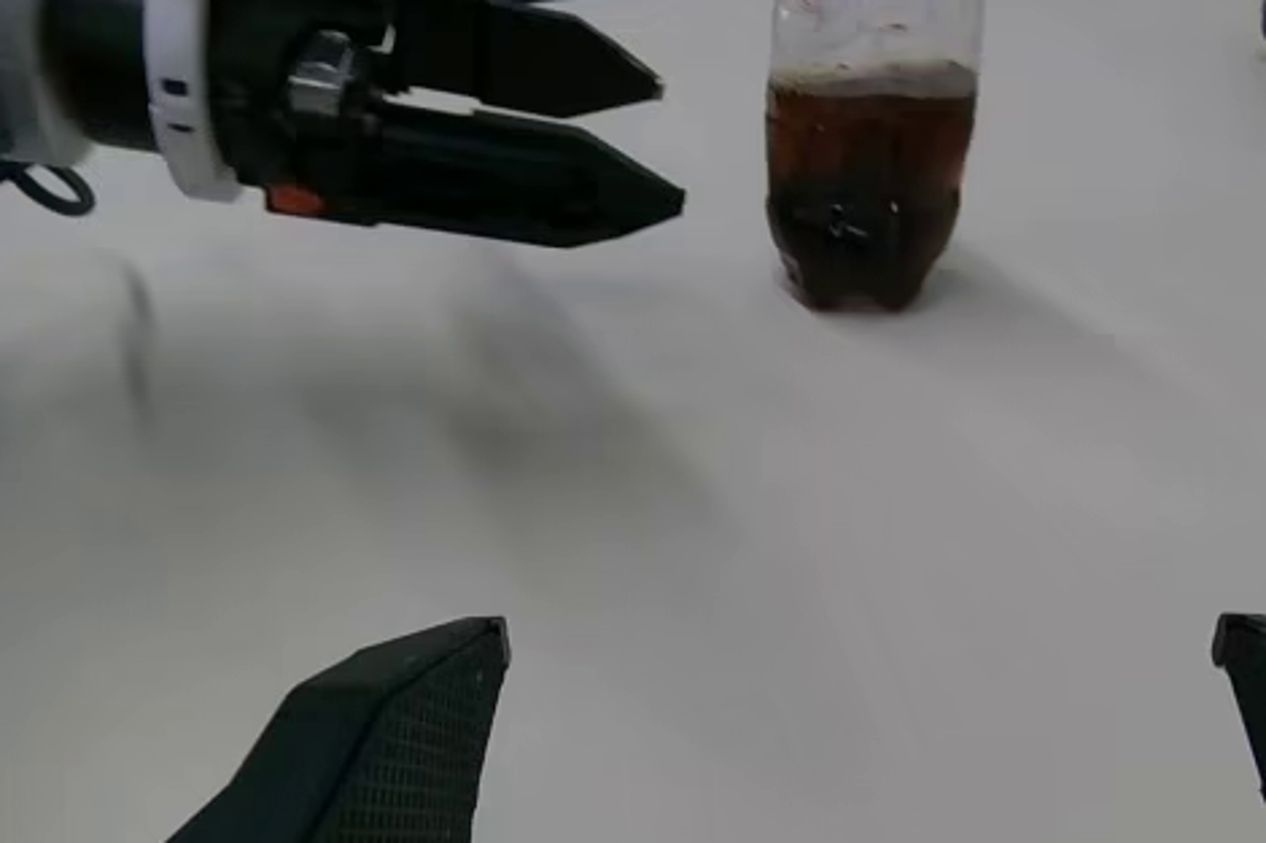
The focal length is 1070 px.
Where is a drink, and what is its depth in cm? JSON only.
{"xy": [868, 152], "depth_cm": 33.8}
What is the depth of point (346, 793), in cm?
6.6
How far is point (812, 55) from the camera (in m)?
0.33
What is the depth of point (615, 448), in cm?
31.6
